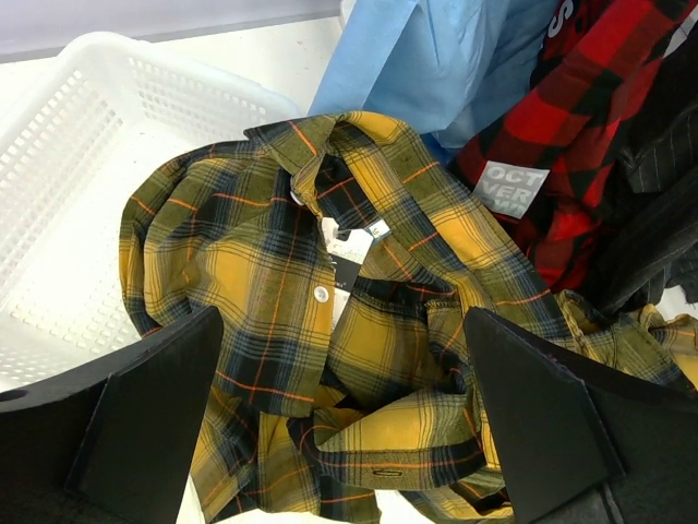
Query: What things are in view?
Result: Yellow plaid shirt, white basket, light blue material, red-and-black checked fabric, dark fabric, gripper fingers
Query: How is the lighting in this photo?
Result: Bright, with washed-out white areas
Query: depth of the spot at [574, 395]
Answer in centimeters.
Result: 8 cm
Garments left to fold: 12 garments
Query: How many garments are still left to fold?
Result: There are 12 garments left to fold.
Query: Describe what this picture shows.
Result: A gripper's two dark fingers reach over a crumpled yellow-and-black plaid shirt on a white surface, with a white plastic basket to the left and more fabric to the upper right.
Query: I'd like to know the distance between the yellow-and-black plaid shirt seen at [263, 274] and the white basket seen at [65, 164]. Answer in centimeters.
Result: 32 cm
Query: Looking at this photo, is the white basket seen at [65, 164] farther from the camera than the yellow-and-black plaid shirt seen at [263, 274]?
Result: Yes
